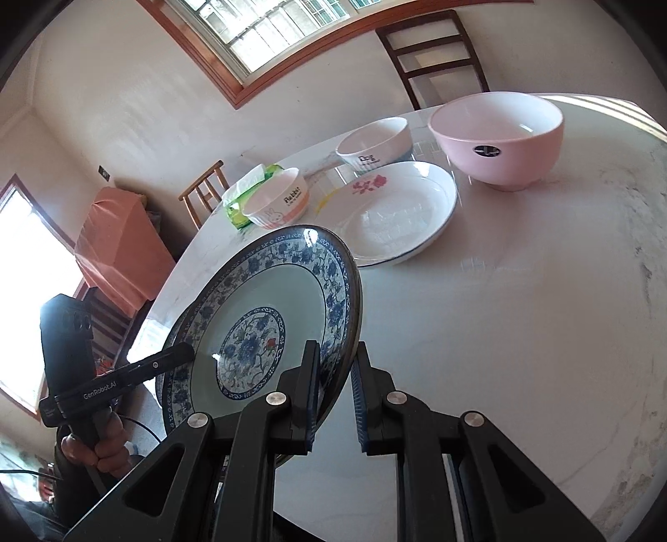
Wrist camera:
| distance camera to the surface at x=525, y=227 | 183 millimeters |
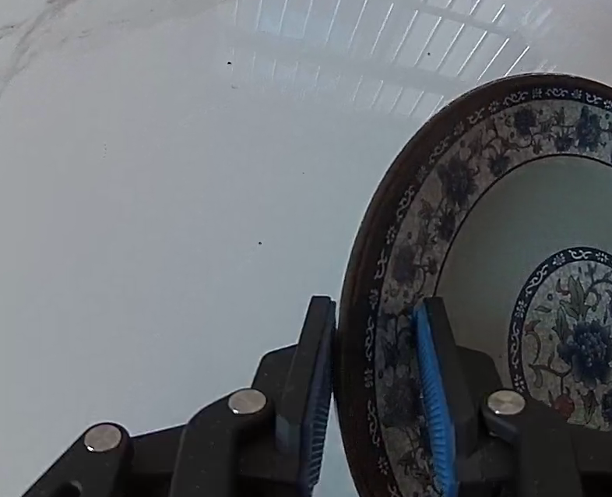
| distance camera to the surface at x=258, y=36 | 173 millimeters |
